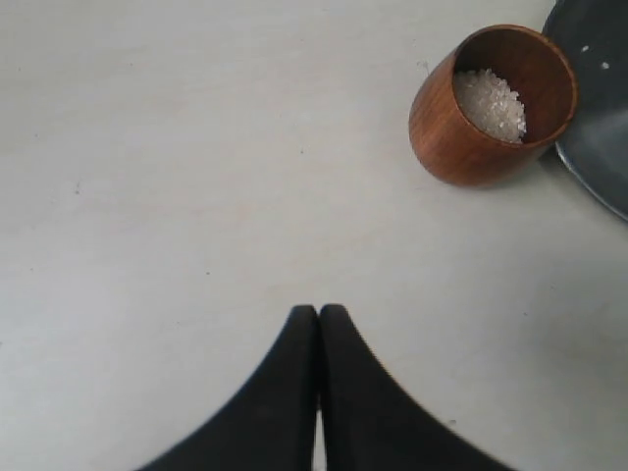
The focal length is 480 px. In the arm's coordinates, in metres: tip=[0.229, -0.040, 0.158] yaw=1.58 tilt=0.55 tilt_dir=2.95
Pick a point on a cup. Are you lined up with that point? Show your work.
Cup: at (456, 152)
Where the gripper would land: (280, 320)
Gap right in the image ≈ 0.087 m
Gap up in the image ≈ 0.087 m
Image right, in the arm's axes = (cos(yaw), sin(yaw)) = (cos(1.58), sin(1.58)) = (-0.009, 1.000)
Image up, in the arm's axes = (-sin(yaw), cos(yaw)) = (-1.000, -0.009)
Move = gap right * image right + gap up * image up = 0.087 * (-0.009, 1.000) + 0.087 * (-1.000, -0.009) = (-0.088, 0.086) m
Target = tip + move = (0.229, -0.040) + (-0.088, 0.086) = (0.141, 0.046) m
Length of the move = sqrt((-0.088)^2 + 0.086^2) = 0.123 m
Lined up (within 0.02 m)? 0.123 >= 0.02, so no
